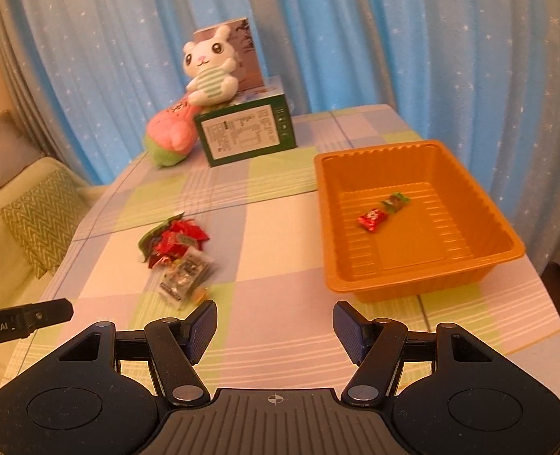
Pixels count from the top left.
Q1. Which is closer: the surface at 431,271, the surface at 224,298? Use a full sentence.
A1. Checking the surface at 431,271 against the surface at 224,298, the one with less depth is the surface at 431,271.

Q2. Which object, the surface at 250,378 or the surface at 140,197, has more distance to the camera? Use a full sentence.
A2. Between the surface at 250,378 and the surface at 140,197, the greater distance from the camera belongs to the surface at 140,197.

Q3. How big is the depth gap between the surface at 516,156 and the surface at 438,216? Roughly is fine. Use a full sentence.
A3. The surface at 516,156 is more remote from the camera than the surface at 438,216 by 40 centimeters.

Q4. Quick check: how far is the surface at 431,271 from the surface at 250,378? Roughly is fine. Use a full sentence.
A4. The Euclidean distance from the surface at 431,271 to the surface at 250,378 measures 21 centimeters.

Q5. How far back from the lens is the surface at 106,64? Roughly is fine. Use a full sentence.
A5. From where the picture was taken, the surface at 106,64 is about 95 centimeters away.

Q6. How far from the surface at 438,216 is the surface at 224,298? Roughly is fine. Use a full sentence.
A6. The segment joining the surface at 224,298 and the surface at 438,216 has a length of 32 centimeters.

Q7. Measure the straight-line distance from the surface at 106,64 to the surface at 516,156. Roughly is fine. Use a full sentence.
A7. The estimated distance from the surface at 516,156 to the surface at 106,64 is 161 centimeters.

